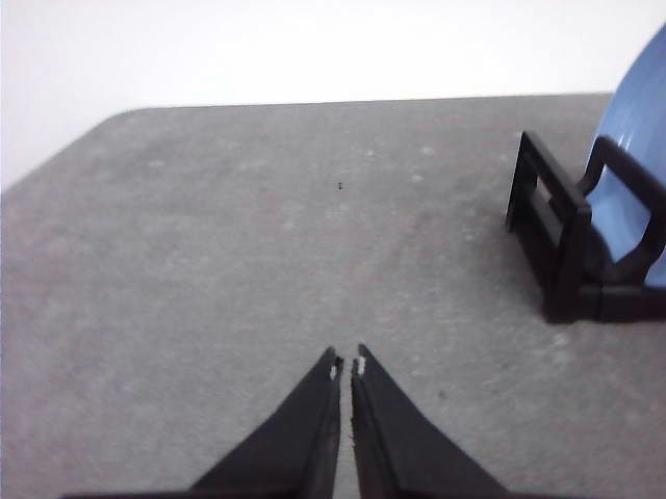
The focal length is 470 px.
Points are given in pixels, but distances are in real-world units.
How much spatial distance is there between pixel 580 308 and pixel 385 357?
12.4cm

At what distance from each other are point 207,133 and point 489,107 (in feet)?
1.246

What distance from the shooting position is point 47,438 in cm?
24.2

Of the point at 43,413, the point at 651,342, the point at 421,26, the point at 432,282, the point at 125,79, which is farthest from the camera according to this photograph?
the point at 125,79

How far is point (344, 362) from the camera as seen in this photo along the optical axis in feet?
0.370

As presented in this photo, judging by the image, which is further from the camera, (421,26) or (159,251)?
(421,26)

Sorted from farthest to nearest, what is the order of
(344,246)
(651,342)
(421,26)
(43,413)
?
(421,26) > (344,246) > (651,342) > (43,413)

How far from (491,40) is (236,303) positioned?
535 mm

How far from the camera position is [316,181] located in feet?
1.574

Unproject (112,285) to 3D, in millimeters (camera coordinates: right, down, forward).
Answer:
(-171, 27, 349)

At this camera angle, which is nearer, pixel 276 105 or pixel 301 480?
pixel 301 480

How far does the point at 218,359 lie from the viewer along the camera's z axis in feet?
0.926

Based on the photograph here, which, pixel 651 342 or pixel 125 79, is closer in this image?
pixel 651 342

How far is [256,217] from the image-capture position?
42.4 centimetres

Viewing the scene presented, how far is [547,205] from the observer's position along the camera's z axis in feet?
1.094

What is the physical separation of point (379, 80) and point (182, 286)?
1.526ft

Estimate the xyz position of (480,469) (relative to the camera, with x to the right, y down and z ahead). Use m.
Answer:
(0.021, 0.034, 0.074)

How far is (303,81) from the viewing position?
0.689m

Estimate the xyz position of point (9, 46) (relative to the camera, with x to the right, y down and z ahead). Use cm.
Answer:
(-48.3, -29.1, 67.6)

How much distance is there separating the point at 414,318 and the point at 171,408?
15.2 cm

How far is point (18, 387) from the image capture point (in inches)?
10.66

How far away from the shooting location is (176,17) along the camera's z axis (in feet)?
2.141

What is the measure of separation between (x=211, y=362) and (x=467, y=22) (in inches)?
22.56
